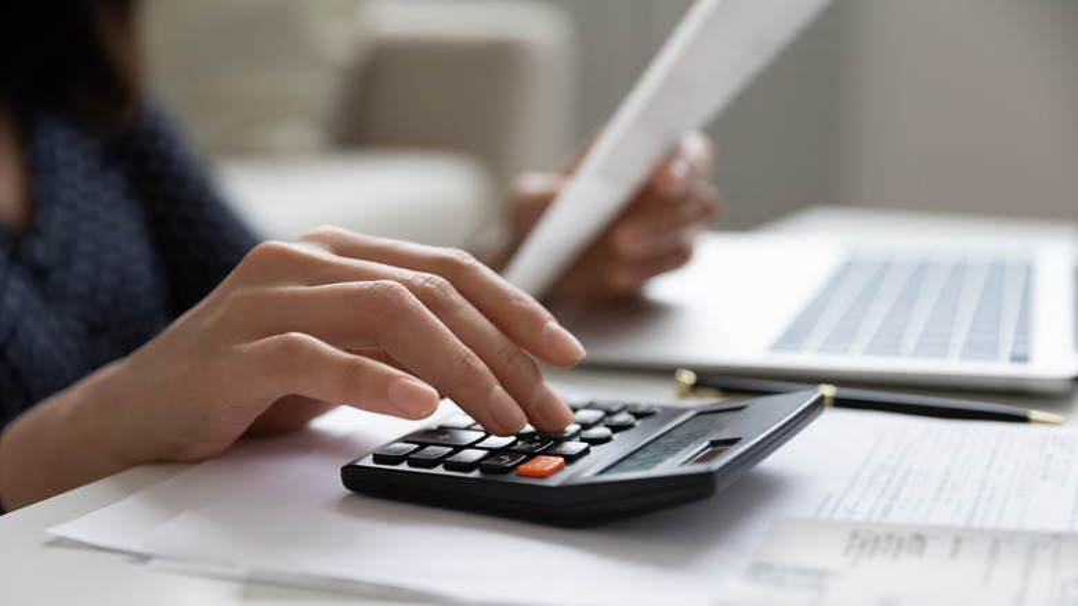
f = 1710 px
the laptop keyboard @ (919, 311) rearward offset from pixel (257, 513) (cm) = 24.4
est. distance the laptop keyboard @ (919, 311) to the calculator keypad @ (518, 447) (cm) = 29.7
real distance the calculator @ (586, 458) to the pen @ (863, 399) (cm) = 14.6
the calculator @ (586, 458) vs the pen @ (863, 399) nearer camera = calculator
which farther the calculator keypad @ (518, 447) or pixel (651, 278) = pixel (651, 278)
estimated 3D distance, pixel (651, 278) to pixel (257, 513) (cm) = 37.9
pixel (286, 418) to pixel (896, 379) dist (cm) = 24.2
